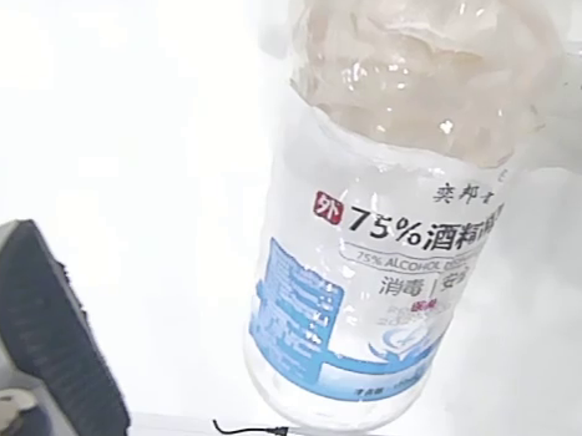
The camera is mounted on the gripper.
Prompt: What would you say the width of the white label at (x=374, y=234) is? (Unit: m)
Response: 0.054

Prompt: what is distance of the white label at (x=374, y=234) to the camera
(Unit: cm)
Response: 14.1

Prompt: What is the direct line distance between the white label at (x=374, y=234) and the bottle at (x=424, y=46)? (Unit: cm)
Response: 4.4

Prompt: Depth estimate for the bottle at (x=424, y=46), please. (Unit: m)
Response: 0.125

